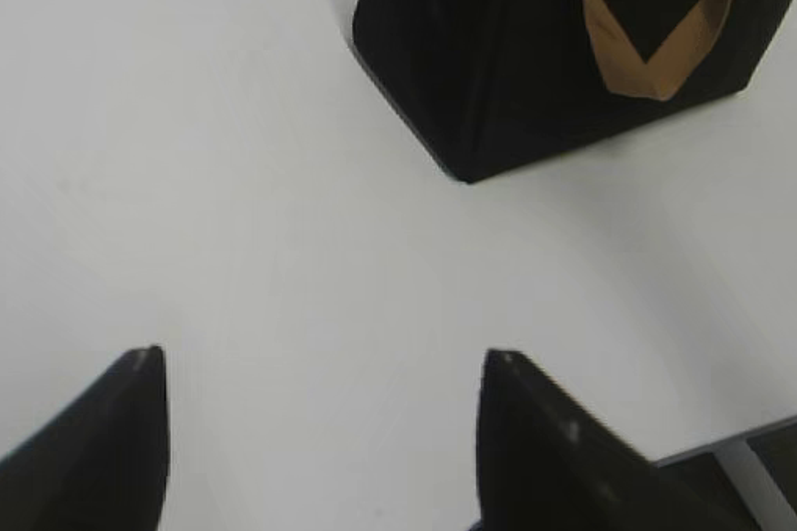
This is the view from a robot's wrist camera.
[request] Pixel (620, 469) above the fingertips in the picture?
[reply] no
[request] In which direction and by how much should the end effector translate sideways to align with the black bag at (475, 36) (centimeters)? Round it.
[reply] 9 cm right
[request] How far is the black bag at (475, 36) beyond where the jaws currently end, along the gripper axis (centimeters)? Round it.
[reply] 32 cm
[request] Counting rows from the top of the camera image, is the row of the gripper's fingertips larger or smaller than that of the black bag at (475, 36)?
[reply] larger
